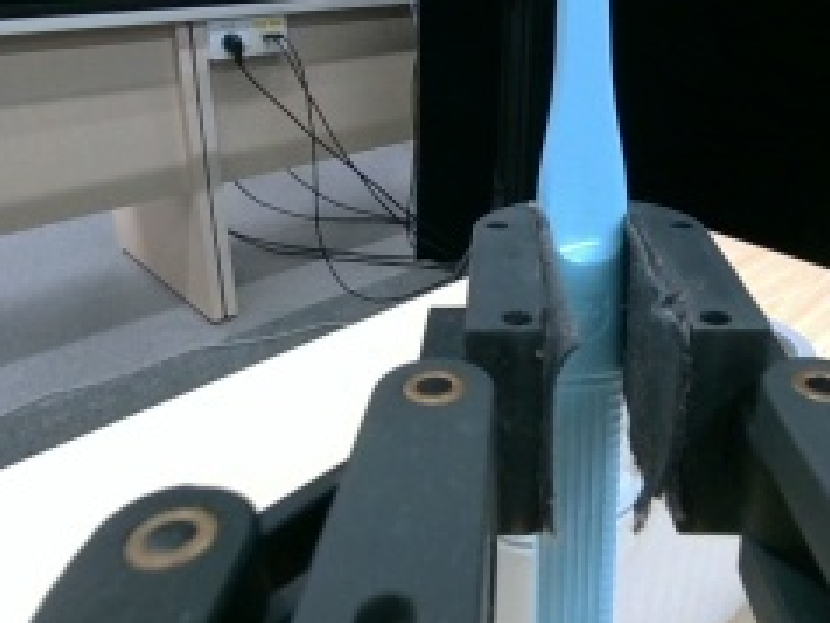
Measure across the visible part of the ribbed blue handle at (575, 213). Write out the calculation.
Physical span ≈ 1.0 cm
Edge pixels: (544, 213), (625, 213)
Apparent span = 625 − 544 = 81 px
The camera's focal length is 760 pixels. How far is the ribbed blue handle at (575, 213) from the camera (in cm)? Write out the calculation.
Distance from the camera = focal length × physical span ÷ apparent span = 760 × 1.0 ÷ 81 = 9.4 cm
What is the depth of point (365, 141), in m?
1.769
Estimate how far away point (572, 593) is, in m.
0.105
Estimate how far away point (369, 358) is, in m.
0.458
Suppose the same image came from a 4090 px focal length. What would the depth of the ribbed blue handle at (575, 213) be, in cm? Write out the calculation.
Distance from the camera = focal length × physical span ÷ apparent span = 4090 × 1.0 ÷ 81 = 50.5 cm
